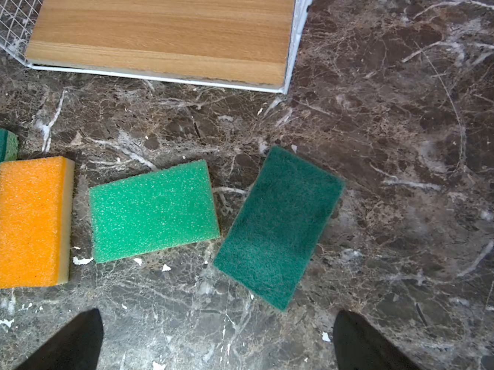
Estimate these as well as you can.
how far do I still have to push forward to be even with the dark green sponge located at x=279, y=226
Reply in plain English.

Depth-wise, along the approach, the dark green sponge located at x=279, y=226 lies in front of the fingers by 4.5 inches.

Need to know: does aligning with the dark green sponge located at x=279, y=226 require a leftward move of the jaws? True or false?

false

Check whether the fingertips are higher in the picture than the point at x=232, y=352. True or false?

True.

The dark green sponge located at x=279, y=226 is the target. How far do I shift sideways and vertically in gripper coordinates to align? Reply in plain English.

Aligning the claw with the dark green sponge located at x=279, y=226 in the end effector's frame takes 2.2 inches to the right and 1.6 inches down.

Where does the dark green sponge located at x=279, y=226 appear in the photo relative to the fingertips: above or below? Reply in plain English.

The dark green sponge located at x=279, y=226 appears above the fingertips in the photo.

